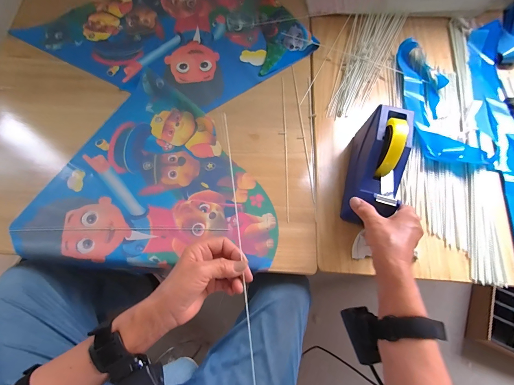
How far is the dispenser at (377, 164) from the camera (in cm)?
45.8
